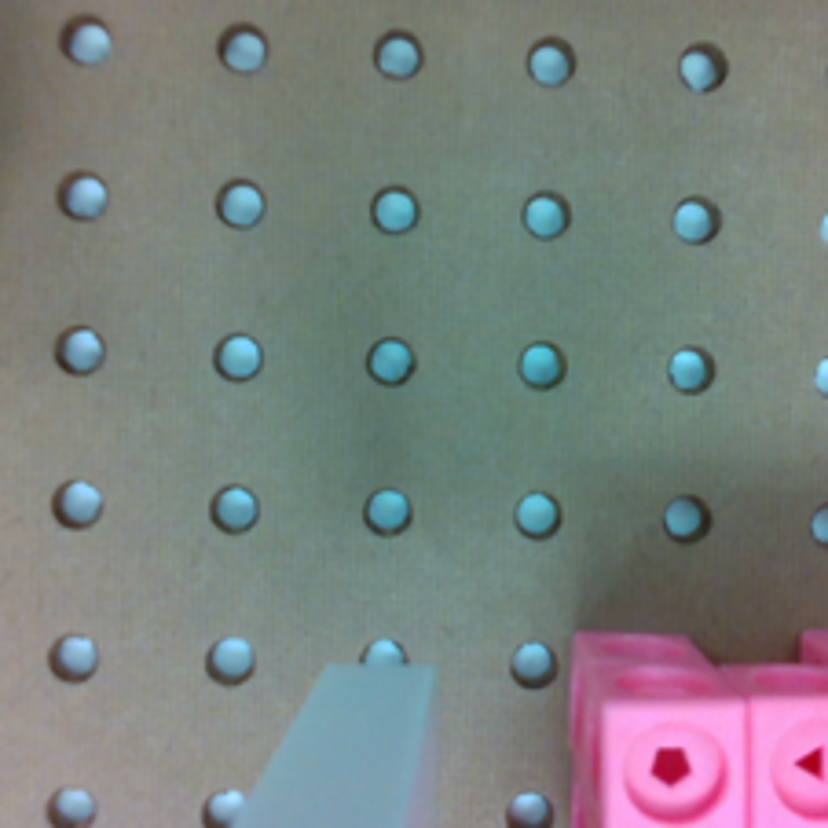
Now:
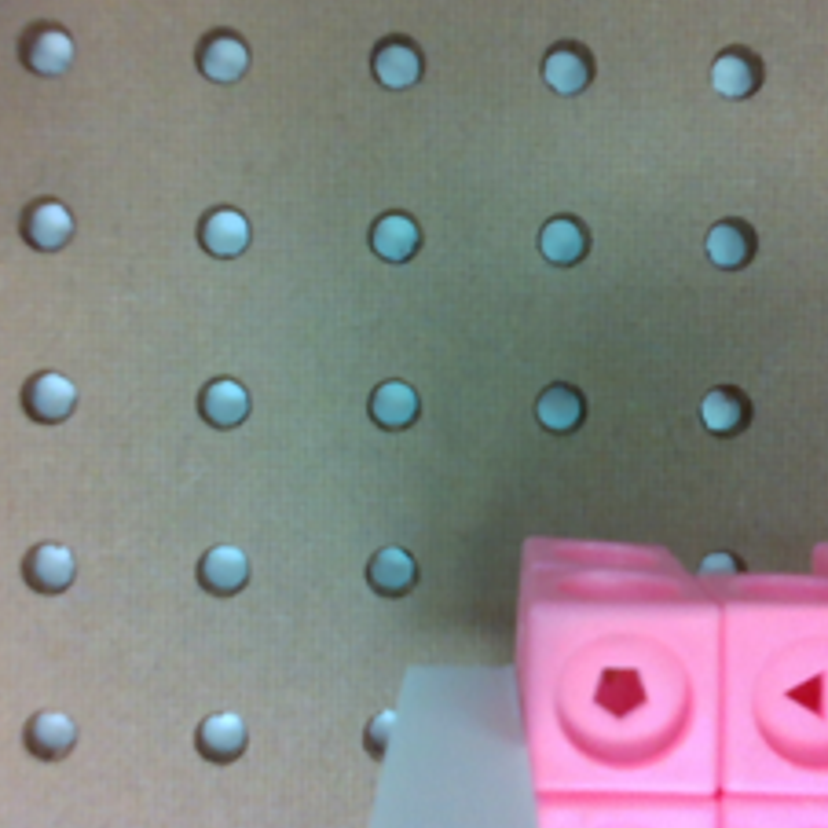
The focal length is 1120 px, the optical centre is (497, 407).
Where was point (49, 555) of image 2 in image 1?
[73, 645]
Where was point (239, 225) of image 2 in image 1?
[252, 350]
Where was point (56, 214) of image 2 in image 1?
[88, 340]
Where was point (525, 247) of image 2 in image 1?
[507, 371]
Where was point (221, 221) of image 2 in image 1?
[236, 347]
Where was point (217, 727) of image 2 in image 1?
[223, 803]
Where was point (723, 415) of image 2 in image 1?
[685, 522]
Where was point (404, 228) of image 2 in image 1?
[399, 353]
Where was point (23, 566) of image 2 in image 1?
[50, 656]
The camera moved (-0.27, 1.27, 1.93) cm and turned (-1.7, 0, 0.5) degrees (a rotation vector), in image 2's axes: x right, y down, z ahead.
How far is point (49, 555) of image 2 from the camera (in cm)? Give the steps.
Match in image 1: (73, 645)
Lens distortion: small
Without the rotation = (73, 645) rotated by (1.7, 0, -0.5) degrees = (77, 614)
Shift in y = 614 - 555 = 59 px
Pixels from centre = 614 - 407 = 207 px
Depth = (focal length * move down - pixels from centre * move ahead) / shift = (1120 * 1.27 - 207 * 1.93) / 59 = (1422.4 - 399.51) / 59 = 1022.89 / 59 = 17.3 cm
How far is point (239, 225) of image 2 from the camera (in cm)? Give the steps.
Match in image 1: (252, 350)
Lens distortion: small
Without the rotation = (252, 350) rotated by (1.7, 0, -0.5) degrees = (251, 319)
Shift in y = 319 - 225 = 94 px
Pixels from centre = 319 - 407 = -88 px
Depth = (focal length * move down - pixels from centre * move ahead) / shift = (1120 * 1.27 - (-88) * 1.93) / 94 = (1422.4 - (-169.84)) / 94 = 1592.24 / 94 = 16.9 cm
